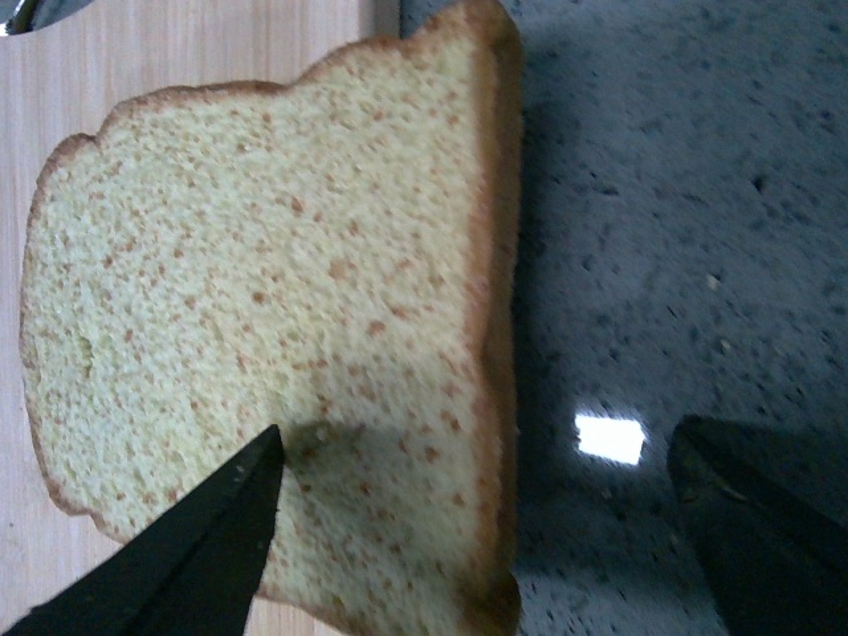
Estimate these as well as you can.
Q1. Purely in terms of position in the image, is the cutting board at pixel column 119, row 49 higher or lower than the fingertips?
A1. Higher.

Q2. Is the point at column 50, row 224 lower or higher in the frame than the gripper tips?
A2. Higher.

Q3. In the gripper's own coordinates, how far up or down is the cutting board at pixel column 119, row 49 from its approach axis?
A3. 6.3 cm up.

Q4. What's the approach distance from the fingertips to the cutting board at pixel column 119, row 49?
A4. 9.4 cm.

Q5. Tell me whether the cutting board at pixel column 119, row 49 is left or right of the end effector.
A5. Left.

